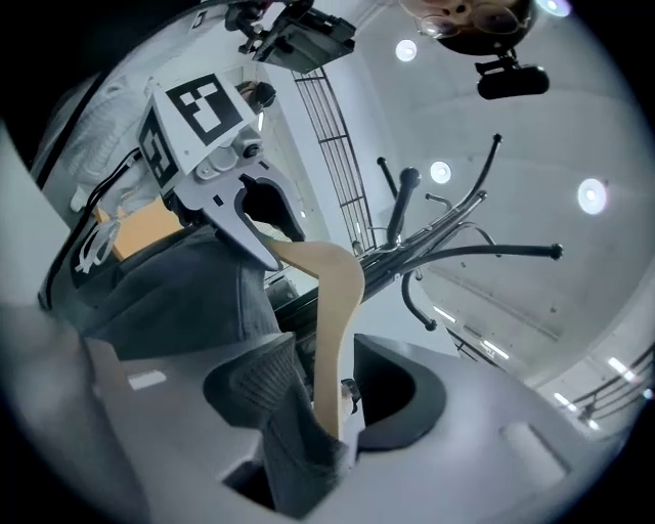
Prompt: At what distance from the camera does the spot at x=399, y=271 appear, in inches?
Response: 9.1 inches

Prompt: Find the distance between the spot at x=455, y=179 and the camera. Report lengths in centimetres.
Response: 300.0 centimetres

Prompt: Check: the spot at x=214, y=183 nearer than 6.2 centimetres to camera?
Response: nope

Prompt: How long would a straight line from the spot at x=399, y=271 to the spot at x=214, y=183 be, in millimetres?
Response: 262 millimetres

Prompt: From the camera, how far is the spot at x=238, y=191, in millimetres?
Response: 134 millimetres

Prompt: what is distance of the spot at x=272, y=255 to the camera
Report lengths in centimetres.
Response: 15.8 centimetres

